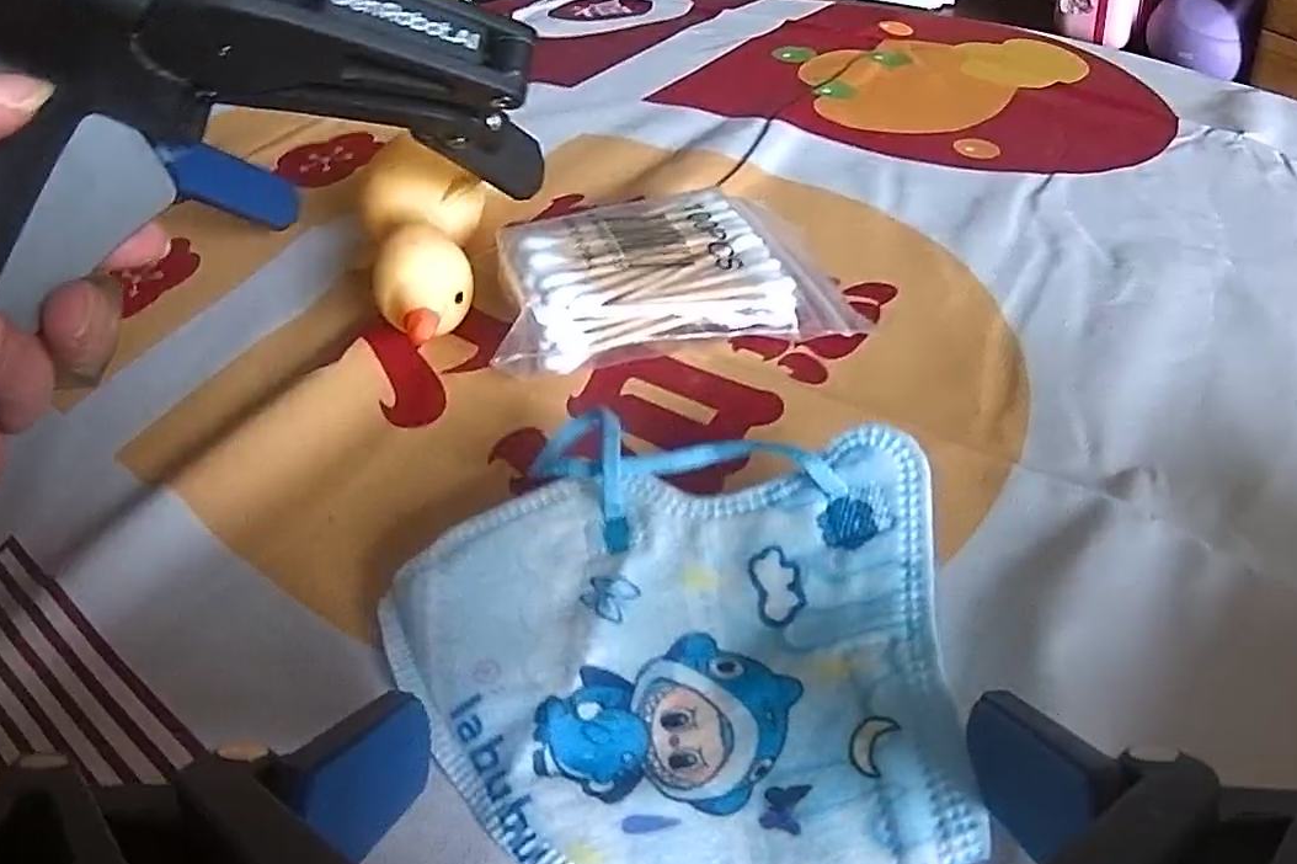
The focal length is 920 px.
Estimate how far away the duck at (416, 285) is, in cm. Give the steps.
Real size ~ 2.8 cm
Opposite edges: (389, 323), (452, 239)
Size in pixels = sqrt((452 - 389)**2 + (323 - 239)**2) = 105 px
Depth = focal length * real size / size in pixels = 920 * 2.8 / 105 = 24.5 cm
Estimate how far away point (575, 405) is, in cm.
22.9
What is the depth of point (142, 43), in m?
0.14
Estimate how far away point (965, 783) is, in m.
0.14
